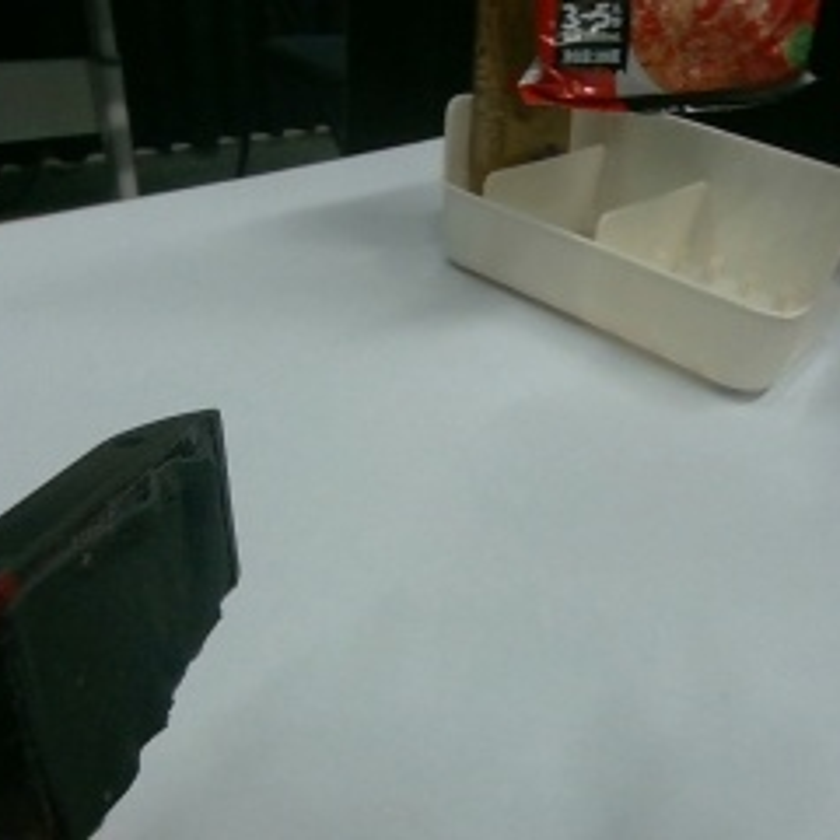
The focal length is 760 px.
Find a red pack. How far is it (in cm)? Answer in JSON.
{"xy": [631, 54], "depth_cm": 37.3}
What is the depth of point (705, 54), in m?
0.368
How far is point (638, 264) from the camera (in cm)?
37.5
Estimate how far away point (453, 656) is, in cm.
23.5
